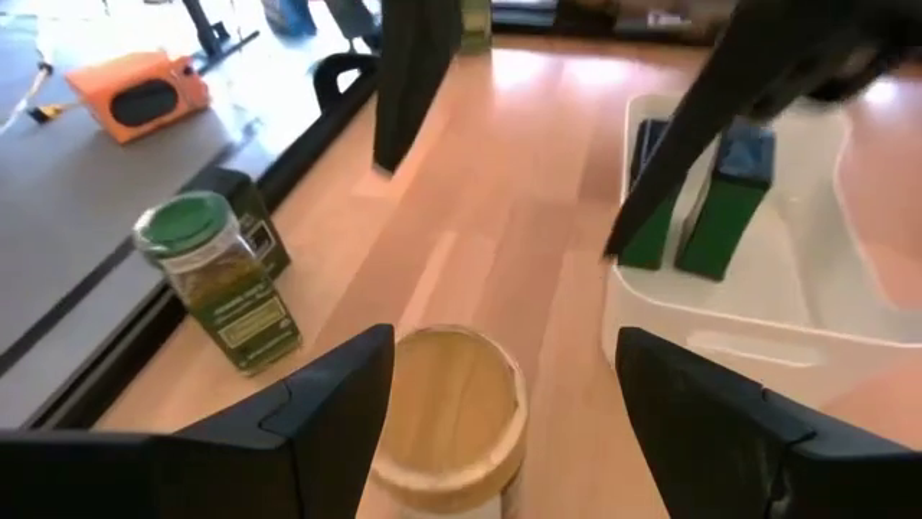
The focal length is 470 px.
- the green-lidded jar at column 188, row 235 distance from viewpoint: 219 mm
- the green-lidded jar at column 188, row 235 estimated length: 109 mm
